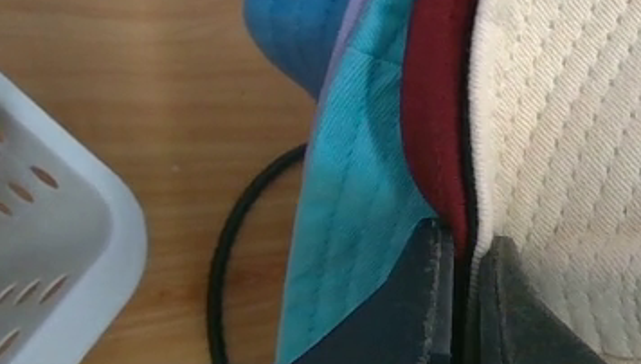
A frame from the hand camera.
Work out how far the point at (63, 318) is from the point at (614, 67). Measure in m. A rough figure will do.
0.12m

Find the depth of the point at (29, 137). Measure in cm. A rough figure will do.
18cm

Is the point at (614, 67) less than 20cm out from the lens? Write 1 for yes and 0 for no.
1

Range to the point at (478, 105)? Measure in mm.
128mm

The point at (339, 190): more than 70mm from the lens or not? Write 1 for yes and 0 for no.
1

